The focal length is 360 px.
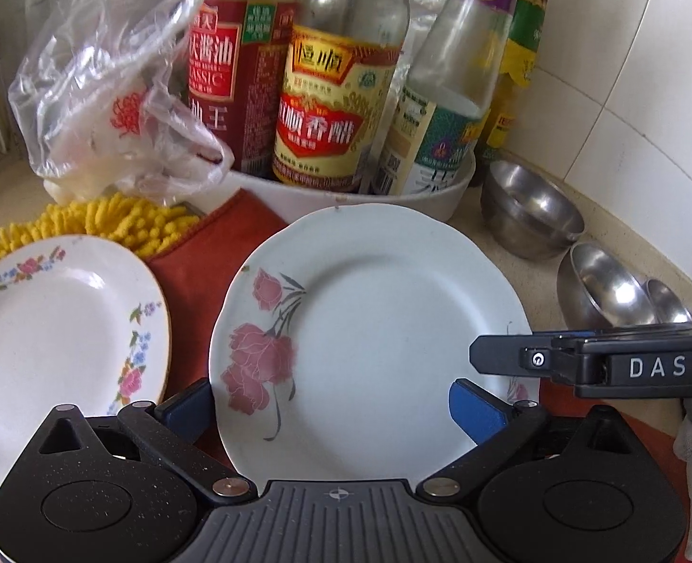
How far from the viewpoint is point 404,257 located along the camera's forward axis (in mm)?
180

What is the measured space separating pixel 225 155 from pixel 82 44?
0.099 meters

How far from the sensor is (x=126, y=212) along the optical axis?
0.209 m

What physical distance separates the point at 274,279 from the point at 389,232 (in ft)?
0.205

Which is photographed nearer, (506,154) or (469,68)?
(469,68)

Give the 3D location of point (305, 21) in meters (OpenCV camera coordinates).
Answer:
(-0.020, -0.137, 0.151)

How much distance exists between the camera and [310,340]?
0.510 feet

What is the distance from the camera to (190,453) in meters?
0.068

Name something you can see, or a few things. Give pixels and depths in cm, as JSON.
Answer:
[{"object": "rose-printed plate", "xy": [373, 340], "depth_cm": 16.3}, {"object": "red cloth", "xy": [197, 282], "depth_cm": 19.2}, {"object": "bottle tray", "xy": [315, 199], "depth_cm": 21.3}]

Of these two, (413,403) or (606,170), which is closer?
(413,403)

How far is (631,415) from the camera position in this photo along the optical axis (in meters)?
0.222

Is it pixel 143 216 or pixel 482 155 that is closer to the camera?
pixel 143 216

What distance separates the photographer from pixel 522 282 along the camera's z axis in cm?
30.0

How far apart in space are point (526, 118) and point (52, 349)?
1.697ft

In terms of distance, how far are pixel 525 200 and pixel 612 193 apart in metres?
0.191

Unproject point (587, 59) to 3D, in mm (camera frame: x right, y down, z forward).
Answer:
(291, -271, 295)

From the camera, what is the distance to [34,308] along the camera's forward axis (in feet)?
0.499

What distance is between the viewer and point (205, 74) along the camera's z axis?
0.171 meters
